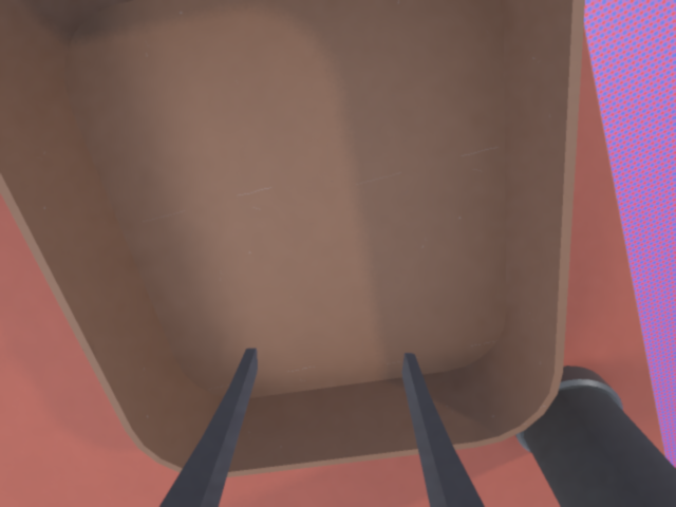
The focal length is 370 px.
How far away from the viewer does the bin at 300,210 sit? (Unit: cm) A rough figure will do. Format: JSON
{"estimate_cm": 26}
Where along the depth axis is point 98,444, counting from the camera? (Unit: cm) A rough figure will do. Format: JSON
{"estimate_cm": 35}
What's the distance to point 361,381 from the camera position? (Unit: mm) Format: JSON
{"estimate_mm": 321}
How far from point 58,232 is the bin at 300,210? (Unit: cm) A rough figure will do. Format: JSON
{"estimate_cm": 14}
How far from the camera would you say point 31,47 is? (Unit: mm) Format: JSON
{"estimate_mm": 202}
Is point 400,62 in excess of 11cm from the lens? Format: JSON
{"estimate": true}
